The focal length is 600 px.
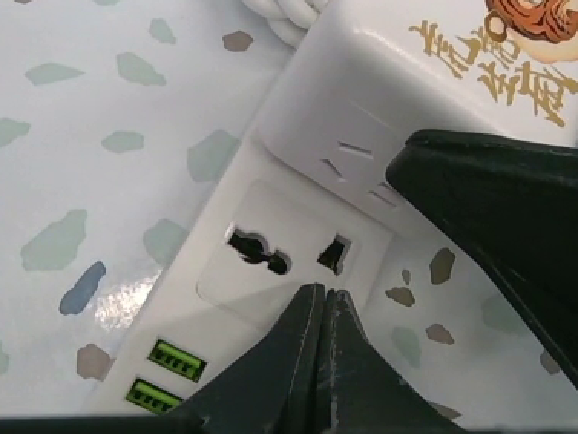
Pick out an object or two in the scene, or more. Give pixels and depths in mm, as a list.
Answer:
- long white power strip (259, 266): 159 mm
- speckled counter (13, 59): 182 mm

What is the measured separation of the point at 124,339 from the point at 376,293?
76mm

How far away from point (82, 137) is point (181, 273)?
0.056 meters

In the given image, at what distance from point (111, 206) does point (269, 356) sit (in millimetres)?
95

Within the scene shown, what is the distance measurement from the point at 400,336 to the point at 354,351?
0.095m

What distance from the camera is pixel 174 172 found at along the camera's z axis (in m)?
0.185

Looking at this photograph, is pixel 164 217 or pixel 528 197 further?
pixel 164 217

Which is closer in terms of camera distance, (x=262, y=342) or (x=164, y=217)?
(x=262, y=342)

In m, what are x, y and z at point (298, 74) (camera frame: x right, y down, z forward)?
(0.002, -0.029, 0.121)

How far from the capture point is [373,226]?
166 millimetres

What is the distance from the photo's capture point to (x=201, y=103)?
0.194 m

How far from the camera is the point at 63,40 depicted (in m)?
0.187

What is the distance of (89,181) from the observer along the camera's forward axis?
0.584ft

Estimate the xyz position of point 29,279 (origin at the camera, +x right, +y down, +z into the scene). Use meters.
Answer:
(-0.068, 0.017, 0.167)

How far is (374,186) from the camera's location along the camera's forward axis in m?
0.145

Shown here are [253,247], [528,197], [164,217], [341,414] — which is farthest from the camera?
[164,217]

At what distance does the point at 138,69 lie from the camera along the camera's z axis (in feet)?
0.627

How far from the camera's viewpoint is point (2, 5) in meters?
0.186
